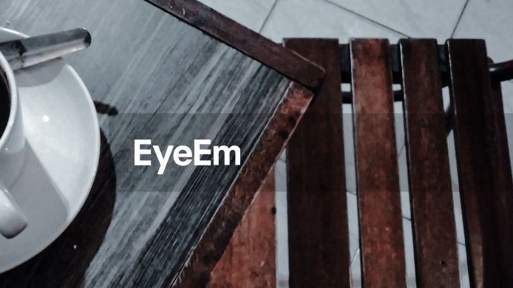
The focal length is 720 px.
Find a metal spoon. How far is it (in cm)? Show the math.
Location: (43, 47)
Edge pixels: (4, 55), (91, 38)
Apparent size = √((91 - 4)² + (55 - 38)²) = 89 px
True size ≈ 5.3 cm
Depth = focal length · true size / apparent size = 720 · 5.3 / 89 = 42.9 cm
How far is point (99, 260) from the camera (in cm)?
43.9
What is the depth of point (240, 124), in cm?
46.6
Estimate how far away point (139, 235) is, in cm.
44.5
